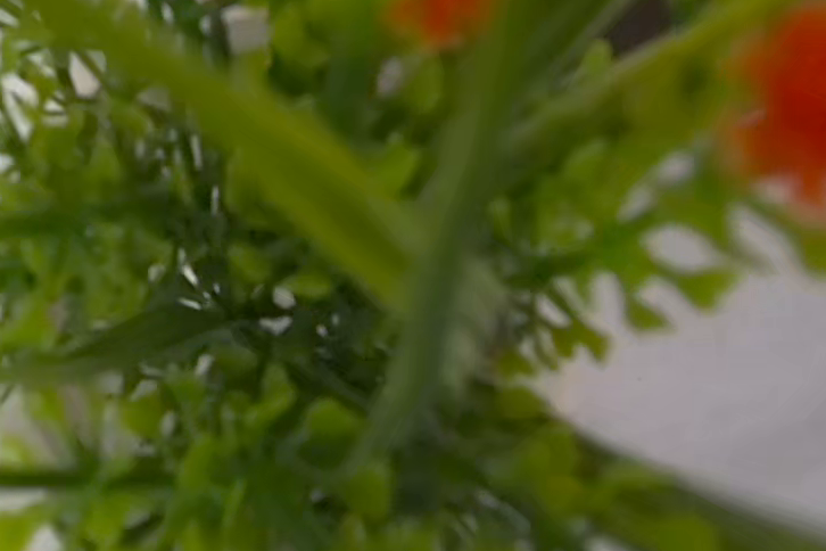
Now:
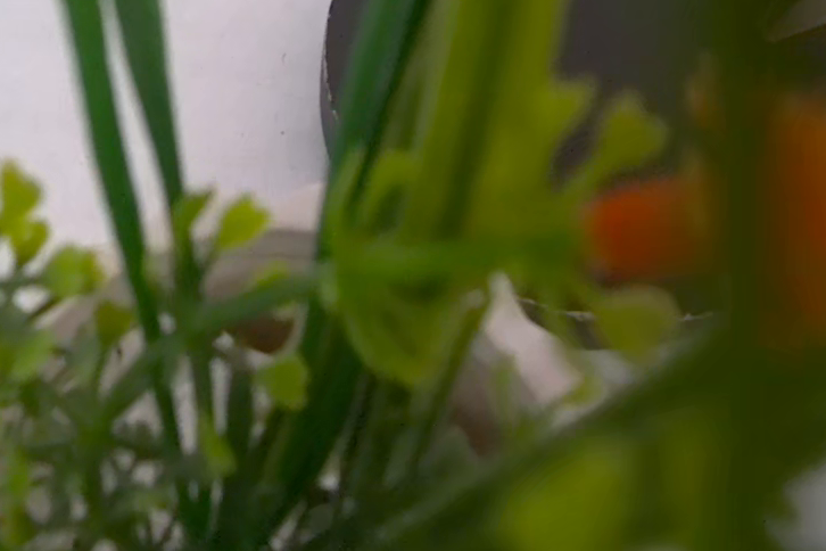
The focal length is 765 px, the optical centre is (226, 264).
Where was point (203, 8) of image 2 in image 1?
out of view
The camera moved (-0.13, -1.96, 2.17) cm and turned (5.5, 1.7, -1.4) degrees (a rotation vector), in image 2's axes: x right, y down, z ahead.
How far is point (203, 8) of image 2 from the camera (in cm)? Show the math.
Match in image 1: out of view, so can't triangulate
Estimated depth ≈ 20.9 cm
